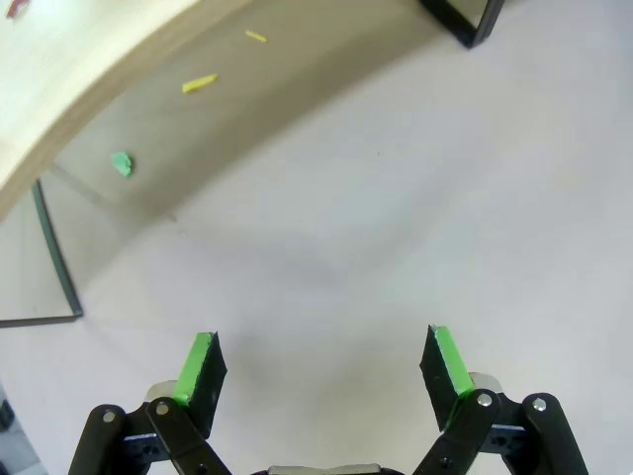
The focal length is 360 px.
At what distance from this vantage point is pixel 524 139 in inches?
9.07

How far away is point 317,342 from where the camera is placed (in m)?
0.236

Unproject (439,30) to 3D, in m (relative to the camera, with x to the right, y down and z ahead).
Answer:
(0.100, -0.174, 0.246)

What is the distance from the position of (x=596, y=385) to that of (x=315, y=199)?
26.8 cm

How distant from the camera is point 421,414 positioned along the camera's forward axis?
22.3 centimetres

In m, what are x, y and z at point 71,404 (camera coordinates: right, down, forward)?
(-0.229, 0.150, 0.255)

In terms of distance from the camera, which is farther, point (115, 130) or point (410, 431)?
point (115, 130)

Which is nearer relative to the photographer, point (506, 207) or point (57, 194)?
point (506, 207)

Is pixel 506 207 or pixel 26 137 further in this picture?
pixel 506 207

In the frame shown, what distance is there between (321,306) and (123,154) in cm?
20.7

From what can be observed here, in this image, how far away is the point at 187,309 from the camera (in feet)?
0.816

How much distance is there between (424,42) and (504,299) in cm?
20.5

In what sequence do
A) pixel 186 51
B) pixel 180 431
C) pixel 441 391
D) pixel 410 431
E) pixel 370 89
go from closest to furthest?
pixel 180 431, pixel 441 391, pixel 410 431, pixel 370 89, pixel 186 51

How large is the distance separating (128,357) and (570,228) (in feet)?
1.172

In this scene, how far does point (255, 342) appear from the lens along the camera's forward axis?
0.241m

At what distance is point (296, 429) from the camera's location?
0.762ft

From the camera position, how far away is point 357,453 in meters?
0.226

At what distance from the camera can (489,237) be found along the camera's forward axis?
0.229 metres

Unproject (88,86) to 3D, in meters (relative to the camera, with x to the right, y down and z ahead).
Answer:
(-0.079, -0.054, 0.098)

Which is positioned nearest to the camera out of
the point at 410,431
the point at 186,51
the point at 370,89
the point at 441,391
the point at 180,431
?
the point at 180,431

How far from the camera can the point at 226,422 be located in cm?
23.8

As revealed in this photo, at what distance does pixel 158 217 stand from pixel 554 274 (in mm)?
299
